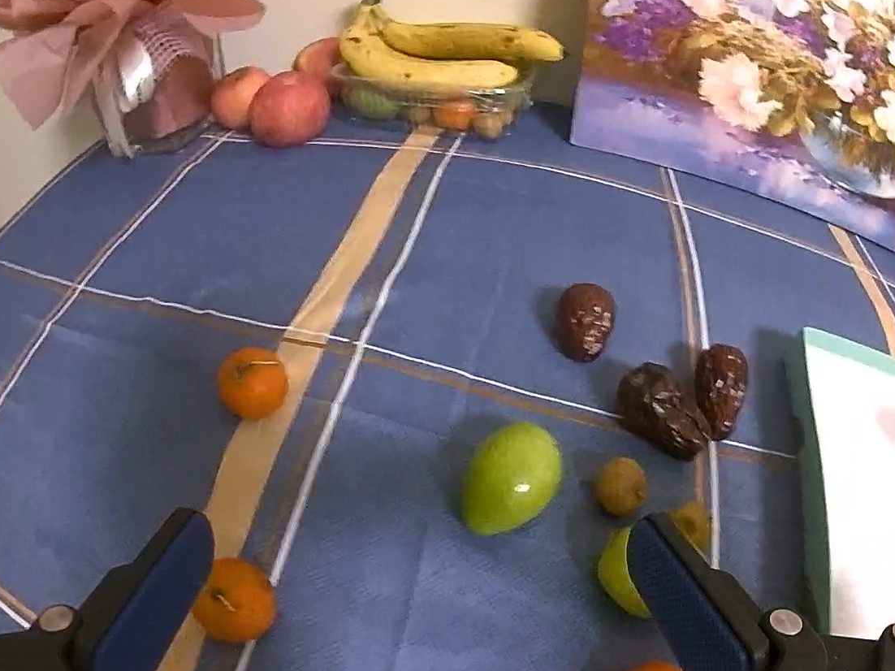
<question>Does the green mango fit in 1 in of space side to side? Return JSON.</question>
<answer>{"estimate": false}</answer>
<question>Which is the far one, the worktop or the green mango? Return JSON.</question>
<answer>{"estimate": "worktop"}</answer>
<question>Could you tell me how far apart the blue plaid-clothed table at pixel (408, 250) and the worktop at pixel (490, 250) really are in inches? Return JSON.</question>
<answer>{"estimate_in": 2.2}</answer>
